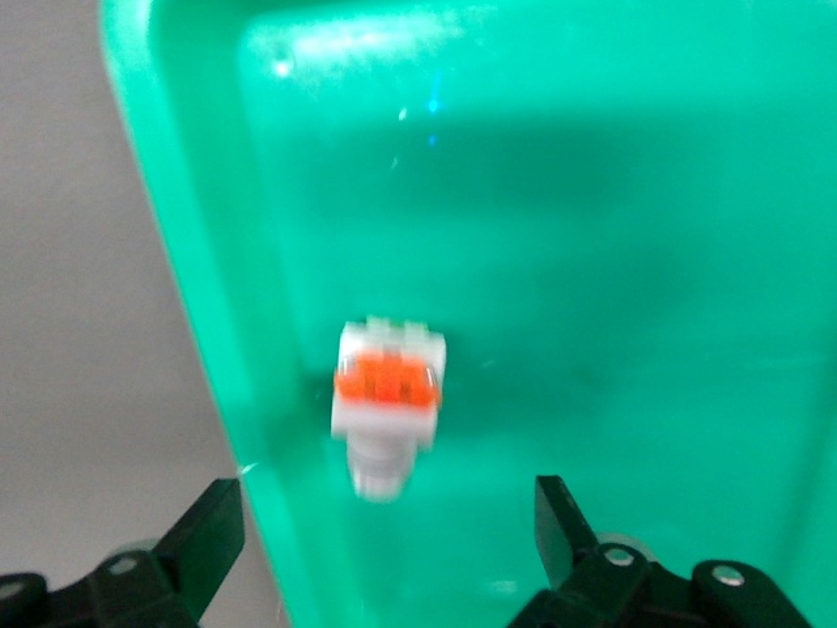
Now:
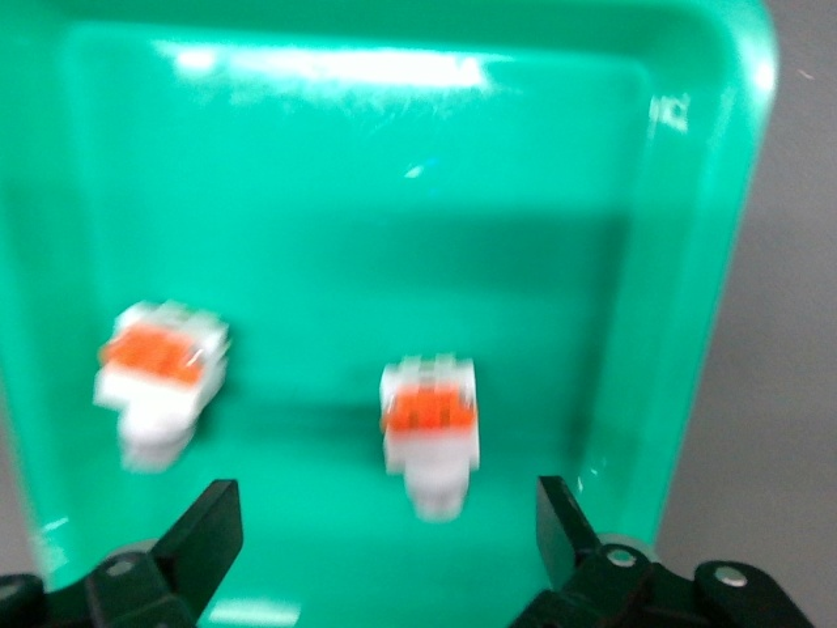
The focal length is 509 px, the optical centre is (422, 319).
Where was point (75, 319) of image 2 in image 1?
[280, 348]
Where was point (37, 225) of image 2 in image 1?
[239, 256]
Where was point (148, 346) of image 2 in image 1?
[377, 367]
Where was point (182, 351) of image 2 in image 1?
[413, 368]
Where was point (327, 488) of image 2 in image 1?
hidden
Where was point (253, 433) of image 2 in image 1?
[466, 436]
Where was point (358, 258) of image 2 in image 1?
[584, 236]
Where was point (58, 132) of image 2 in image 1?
[245, 150]
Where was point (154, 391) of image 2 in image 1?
[389, 414]
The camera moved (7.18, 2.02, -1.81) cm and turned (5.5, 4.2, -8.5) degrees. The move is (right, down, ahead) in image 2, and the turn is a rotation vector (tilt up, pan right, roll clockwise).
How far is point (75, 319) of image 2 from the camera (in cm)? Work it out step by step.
Same point in image 1: (280, 348)
Lens distortion: small
With the camera's turn undone = (280, 348) rotated by (-5.5, -4.2, 8.5) degrees = (231, 374)
Parallax in x = 231 - 75 = 156 px
Pixels from centre = 231 - 422 = -191 px
Depth = (focal length × move right - pixels from centre × move ahead) / parallax = (509 × 7.18 - (-191) × (-1.81)) / 156 = (3654.62 - 345.71) / 156 = 3308.91 / 156 = 21.2 cm
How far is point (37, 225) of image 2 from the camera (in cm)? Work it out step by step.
Same point in image 1: (239, 256)
Lens distortion: small
With the camera's turn undone = (239, 256) rotated by (-5.5, -4.2, 8.5) degrees = (206, 274)
Parallax in x = 206 - 37 = 169 px
Pixels from centre = 206 - 422 = -216 px
Depth = (focal length × move right - pixels from centre × move ahead) / parallax = (509 × 7.18 - (-216) × (-1.81)) / 169 = (3654.62 - 390.96) / 169 = 3263.66 / 169 = 19.3 cm
